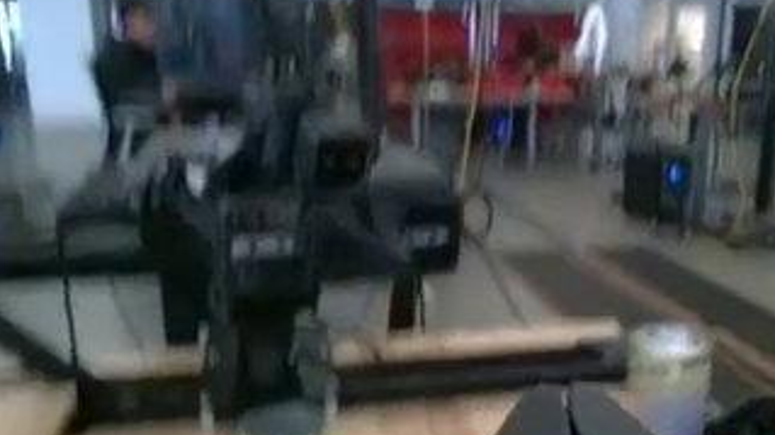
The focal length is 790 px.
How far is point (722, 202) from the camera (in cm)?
497.2
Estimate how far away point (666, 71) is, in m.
4.941
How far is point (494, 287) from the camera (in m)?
3.816
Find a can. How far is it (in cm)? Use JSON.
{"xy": [666, 356], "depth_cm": 61.5}
